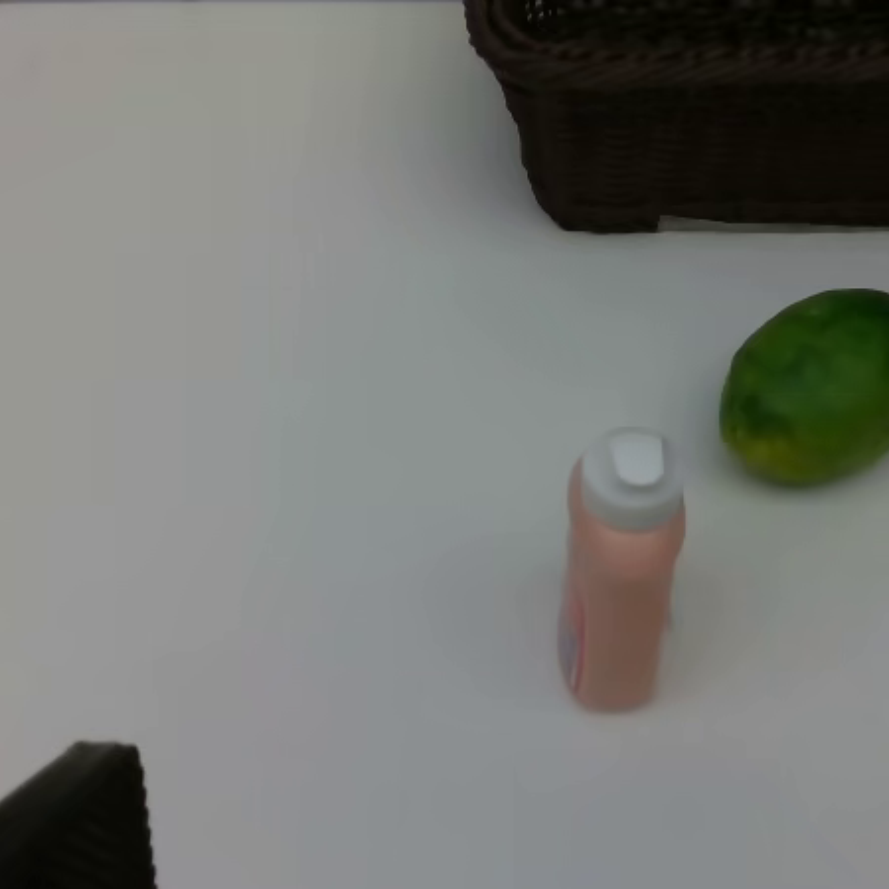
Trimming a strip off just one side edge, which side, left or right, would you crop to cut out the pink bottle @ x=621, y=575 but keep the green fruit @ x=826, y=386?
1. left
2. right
1
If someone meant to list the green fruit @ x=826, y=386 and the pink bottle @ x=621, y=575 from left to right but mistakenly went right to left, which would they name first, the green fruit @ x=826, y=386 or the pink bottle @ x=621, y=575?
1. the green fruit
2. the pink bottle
1
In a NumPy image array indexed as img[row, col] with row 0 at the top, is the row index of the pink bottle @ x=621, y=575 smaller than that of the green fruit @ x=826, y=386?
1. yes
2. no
2
